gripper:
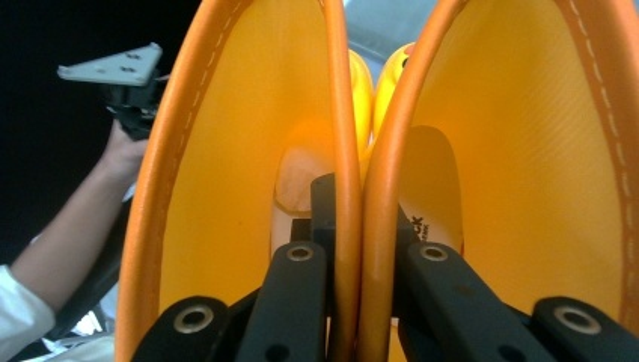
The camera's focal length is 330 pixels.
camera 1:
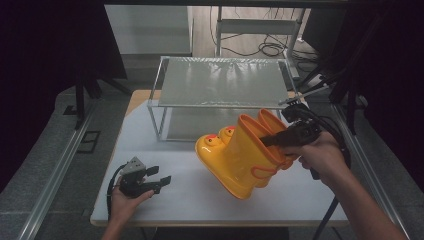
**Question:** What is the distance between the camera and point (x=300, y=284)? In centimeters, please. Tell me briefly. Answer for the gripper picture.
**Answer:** It's 6 centimeters away.

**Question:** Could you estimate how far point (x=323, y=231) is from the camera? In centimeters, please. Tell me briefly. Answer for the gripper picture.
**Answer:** It's 8 centimeters away.

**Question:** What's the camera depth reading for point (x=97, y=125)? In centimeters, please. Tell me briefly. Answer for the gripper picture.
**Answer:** 116 centimeters from the camera.

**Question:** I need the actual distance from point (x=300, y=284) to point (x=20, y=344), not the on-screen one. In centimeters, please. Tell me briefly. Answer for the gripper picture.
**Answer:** Straight line: 58 centimeters.

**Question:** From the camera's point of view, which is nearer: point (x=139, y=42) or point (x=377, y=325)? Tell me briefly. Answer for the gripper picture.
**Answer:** Closer: point (x=377, y=325)

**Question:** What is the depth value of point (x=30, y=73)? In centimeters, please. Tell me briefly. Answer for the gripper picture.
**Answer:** 96 centimeters from the camera.

